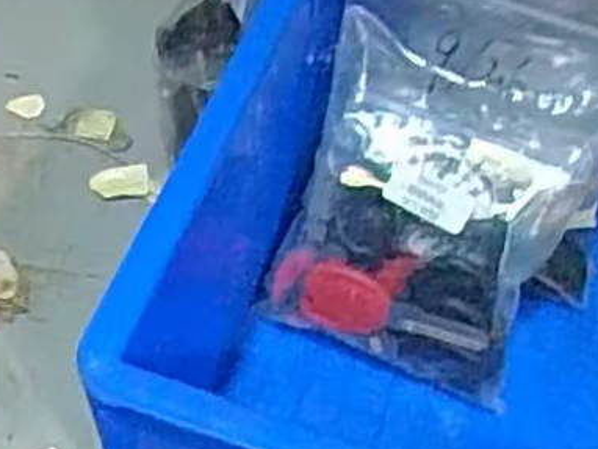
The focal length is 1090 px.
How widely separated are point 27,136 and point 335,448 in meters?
0.233

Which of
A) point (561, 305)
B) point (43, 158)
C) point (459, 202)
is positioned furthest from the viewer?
point (43, 158)

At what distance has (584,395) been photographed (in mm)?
468

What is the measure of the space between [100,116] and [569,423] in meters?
0.270

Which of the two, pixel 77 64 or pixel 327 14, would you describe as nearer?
pixel 327 14

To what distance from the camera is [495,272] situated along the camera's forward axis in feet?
1.459

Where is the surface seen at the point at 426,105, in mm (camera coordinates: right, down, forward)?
(52, -49, 454)

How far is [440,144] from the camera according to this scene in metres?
0.447

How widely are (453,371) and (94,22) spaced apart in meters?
0.282

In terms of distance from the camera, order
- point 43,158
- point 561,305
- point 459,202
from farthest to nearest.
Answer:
point 43,158
point 561,305
point 459,202

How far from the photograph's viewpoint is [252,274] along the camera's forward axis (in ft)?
1.490

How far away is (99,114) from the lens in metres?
0.554

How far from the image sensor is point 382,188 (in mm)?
447

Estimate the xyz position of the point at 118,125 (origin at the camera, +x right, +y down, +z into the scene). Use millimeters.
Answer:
(-92, -50, 550)

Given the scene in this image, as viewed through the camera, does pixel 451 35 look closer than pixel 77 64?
Yes

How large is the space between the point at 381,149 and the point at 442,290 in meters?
0.063

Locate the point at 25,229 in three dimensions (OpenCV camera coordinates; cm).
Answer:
(-13.2, 0.2, 51.5)

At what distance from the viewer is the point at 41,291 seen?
1.627 feet

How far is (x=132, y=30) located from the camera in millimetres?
581

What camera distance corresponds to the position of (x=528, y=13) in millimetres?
447

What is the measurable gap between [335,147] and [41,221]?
156 mm

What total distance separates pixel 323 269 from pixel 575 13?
14.4 centimetres

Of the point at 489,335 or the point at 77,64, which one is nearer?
the point at 489,335
